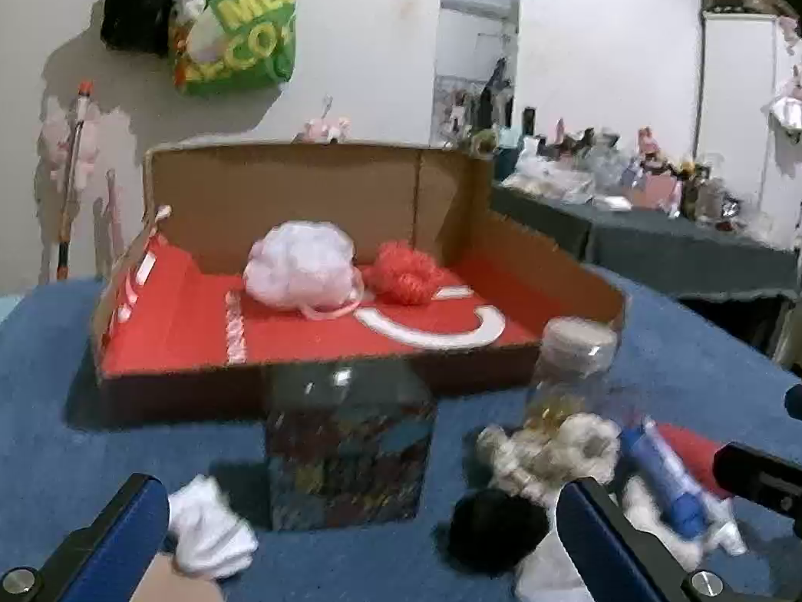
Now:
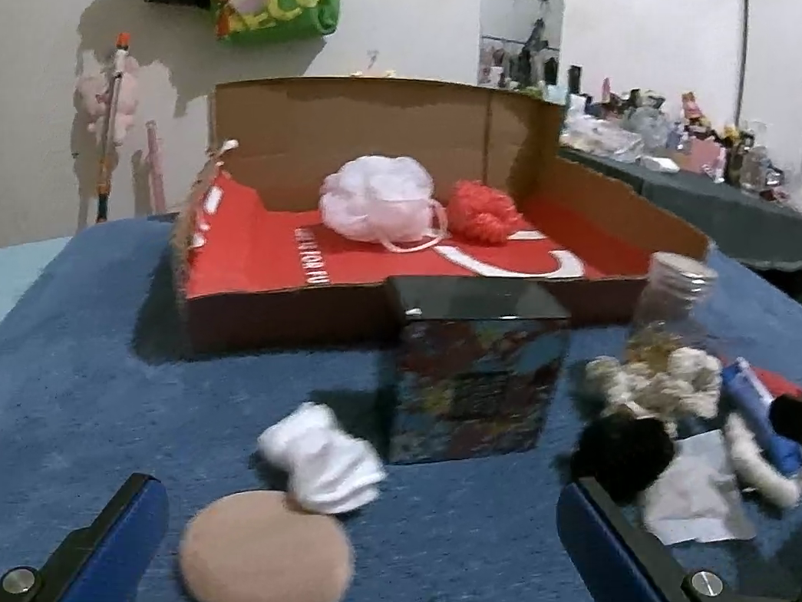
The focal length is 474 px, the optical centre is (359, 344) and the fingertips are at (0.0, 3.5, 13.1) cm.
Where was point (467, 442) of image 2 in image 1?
[345, 513]
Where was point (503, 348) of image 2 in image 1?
[364, 434]
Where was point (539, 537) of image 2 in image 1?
out of view
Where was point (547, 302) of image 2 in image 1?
[414, 385]
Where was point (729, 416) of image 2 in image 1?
[628, 480]
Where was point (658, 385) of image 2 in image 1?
[547, 454]
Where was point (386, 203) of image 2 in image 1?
[305, 271]
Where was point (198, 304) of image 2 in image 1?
[113, 382]
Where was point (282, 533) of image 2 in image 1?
[167, 592]
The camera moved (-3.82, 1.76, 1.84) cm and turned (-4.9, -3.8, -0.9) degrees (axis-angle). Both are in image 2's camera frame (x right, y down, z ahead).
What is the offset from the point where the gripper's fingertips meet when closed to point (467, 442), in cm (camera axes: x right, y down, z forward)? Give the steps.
Match in image 1: (345, 513)
Lens distortion: small
Without the rotation = (345, 513) rotated by (4.9, 3.8, 0.9) degrees = (374, 469)
Disparity in x = 374 - 467 = -93 px
Pixels from centre = 374 - 359 = 15 px
Depth = (focal length * move right - pixels from centre * move ahead) / disparity = (474 * (-3.82) - 15 * 1.84) / (-93) = (-1810.68 - 27.6) / (-93) = -1838.28 / (-93) = 19.8 cm
Right of the camera: about 4.7 cm
Down from the camera: about 4.2 cm
From the fingertips = (right, down, depth) - fingertips = (4.7, 4.2, 19.8) - (0.0, 3.5, 13.1) = (4.7, 0.7, 6.7) cm
Between the fingers? no
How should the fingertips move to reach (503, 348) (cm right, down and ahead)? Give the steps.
Match in image 1: (364, 434)
Lens distortion: small
Without the rotation = (364, 434) rotated by (4.9, 3.8, 0.9) degrees = (394, 393)
Disparity in x = 394 - 503 = -109 px
Pixels from centre = 394 - 359 = 35 px
Depth = (focal length * move right - pixels from centre * move ahead) / disparity = (474 * (-3.82) - 35 * 1.84) / (-109) = (-1810.68 - 64.4) / (-109) = -1875.08 / (-109) = 17.2 cm
Right of the camera: about 5.4 cm
Down from the camera: about 0.2 cm
From the fingertips = (right, down, depth) - fingertips = (5.4, 0.2, 17.2) - (0.0, 3.5, 13.1) = (5.4, -3.3, 4.1) cm
Between the fingers? no
